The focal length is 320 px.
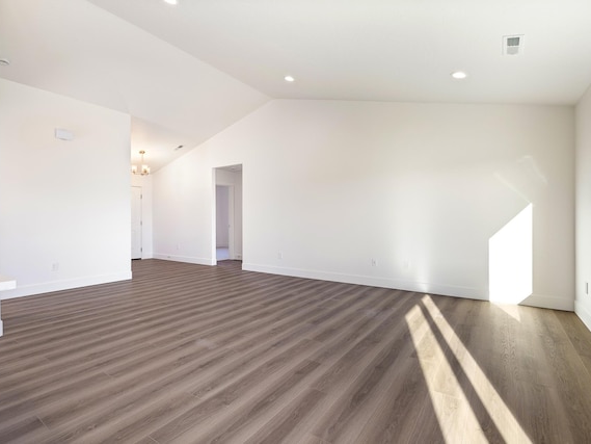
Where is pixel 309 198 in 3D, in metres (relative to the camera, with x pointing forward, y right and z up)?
(6.32, 0.27, 0.47)

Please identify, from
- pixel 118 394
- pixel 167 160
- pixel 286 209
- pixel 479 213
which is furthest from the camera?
pixel 167 160

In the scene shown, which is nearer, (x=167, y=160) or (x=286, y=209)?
(x=286, y=209)

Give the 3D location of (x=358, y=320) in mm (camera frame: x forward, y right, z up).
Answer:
(3771, 742, -1151)

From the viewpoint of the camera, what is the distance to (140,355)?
9.27 ft

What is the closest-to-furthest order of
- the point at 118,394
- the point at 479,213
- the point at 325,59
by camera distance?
the point at 118,394 < the point at 325,59 < the point at 479,213

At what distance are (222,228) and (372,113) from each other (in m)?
9.04

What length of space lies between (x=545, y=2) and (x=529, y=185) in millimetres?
2850

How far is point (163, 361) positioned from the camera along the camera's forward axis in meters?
2.70

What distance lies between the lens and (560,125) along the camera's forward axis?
4194 mm

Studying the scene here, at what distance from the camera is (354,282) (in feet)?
19.0

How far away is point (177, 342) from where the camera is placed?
3098 millimetres

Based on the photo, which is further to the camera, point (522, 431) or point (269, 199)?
point (269, 199)

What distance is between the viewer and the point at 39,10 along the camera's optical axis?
11.7 feet

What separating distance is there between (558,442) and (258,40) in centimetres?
424

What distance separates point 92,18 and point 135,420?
13.7 ft

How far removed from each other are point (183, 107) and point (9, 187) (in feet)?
9.75

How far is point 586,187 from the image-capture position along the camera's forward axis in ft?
11.8

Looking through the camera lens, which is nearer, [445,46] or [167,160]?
[445,46]

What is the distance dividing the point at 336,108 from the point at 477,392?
4987mm

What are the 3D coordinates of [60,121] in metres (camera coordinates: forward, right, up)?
(5.26, -3.76, 1.62)

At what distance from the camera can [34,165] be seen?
16.4ft

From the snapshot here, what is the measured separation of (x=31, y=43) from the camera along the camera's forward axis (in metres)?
3.98
